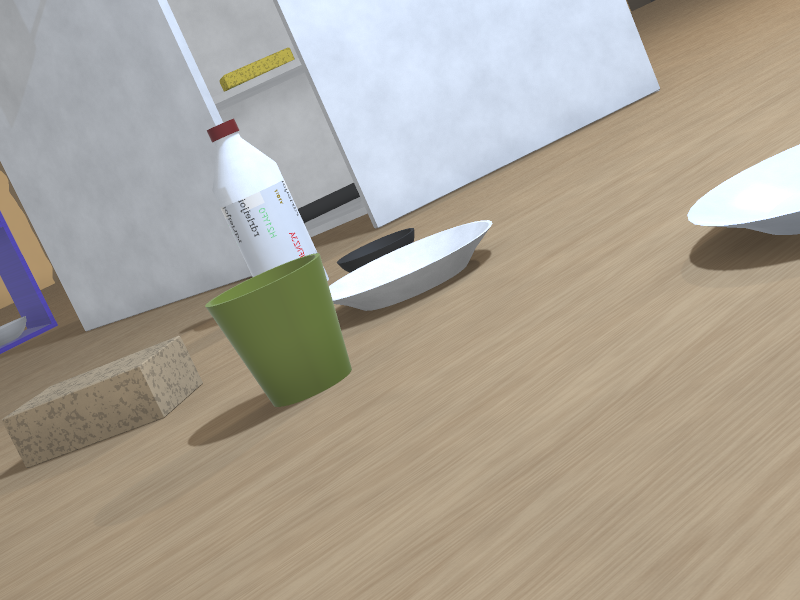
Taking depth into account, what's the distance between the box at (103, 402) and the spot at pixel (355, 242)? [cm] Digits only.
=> 57.8
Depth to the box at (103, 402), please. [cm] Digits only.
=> 86.4
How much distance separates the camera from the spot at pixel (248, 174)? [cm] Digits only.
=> 113.8
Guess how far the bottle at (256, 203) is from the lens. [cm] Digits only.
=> 114.2
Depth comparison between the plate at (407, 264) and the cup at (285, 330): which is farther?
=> plate
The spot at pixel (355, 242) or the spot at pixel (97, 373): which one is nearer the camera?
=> spot at pixel (97, 373)
